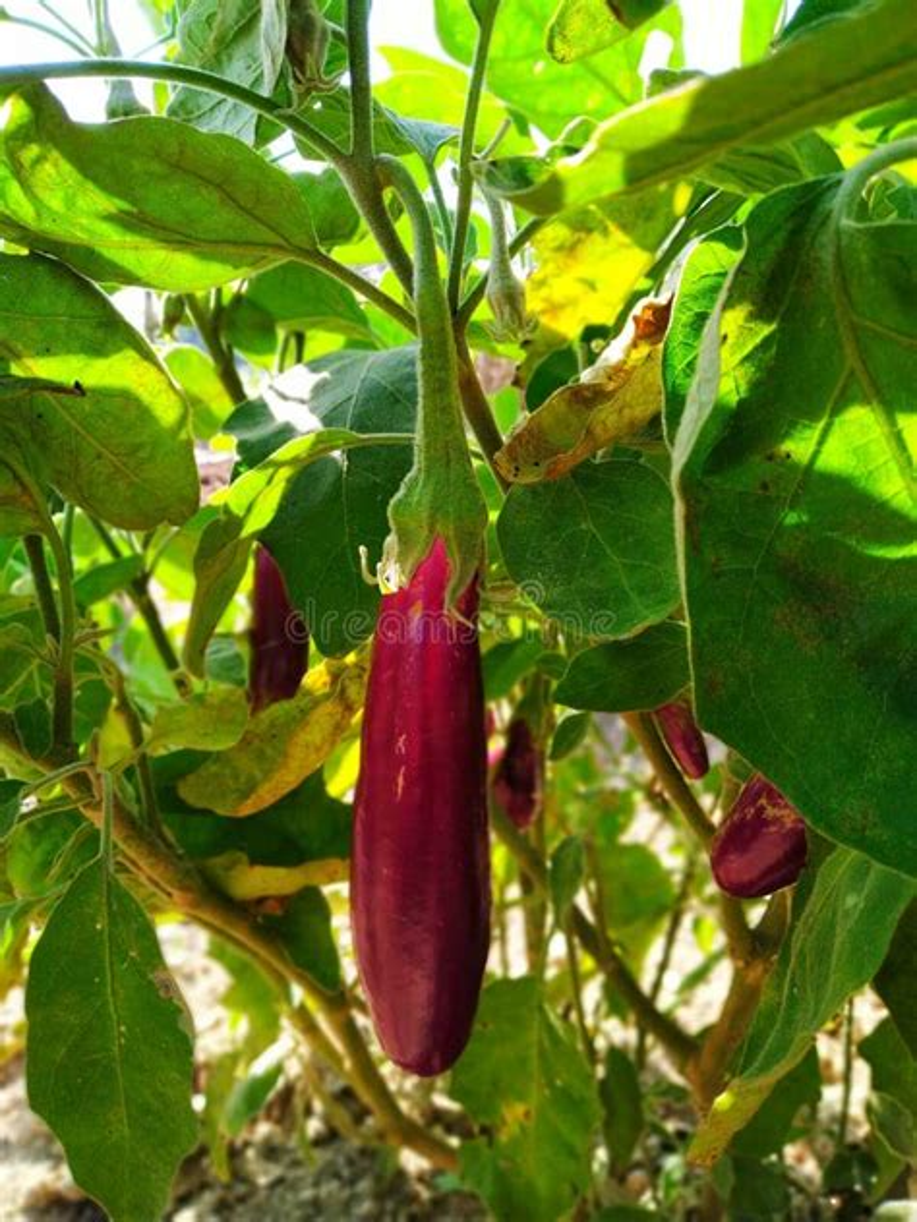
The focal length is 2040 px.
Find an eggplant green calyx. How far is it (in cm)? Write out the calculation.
Location: (440, 432)
Endpoints: (393, 157), (447, 606)
Apparent span = √((447 − 393)² + (606 − 157)²) = 452 px
True span ≈ 12.5 cm
Depth = focal length × true span ÷ apparent span = 2040 × 12.5 ÷ 452 = 56.4 cm
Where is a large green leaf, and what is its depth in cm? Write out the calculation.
Location: (341, 488)
Endpoints: (322, 650), (360, 352)
Apparent span = √((360 − 322)² + (650 − 352)²) = 300 px
True span ≈ 9.5 cm
Depth = focal length × true span ÷ apparent span = 2040 × 9.5 ÷ 300 = 64.6 cm
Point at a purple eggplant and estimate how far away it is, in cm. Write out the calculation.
Location: (424, 822)
Endpoints: (420, 1074), (440, 540)
Apparent span = √((440 − 420)² + (1074 − 540)²) = 534 px
True span ≈ 15.3 cm
Depth = focal length × true span ÷ apparent span = 2040 × 15.3 ÷ 534 = 58.4 cm
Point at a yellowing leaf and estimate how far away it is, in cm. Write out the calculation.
Location: (281, 743)
Endpoints: (200, 807), (368, 668)
Apparent span = √((368 − 200)² + (807 − 668)²) = 218 px
True span ≈ 7.2 cm
Depth = focal length × true span ÷ apparent span = 2040 × 7.2 ÷ 218 = 67.4 cm
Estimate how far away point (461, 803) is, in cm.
58.2
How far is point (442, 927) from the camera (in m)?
0.579
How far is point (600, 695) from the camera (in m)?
0.611
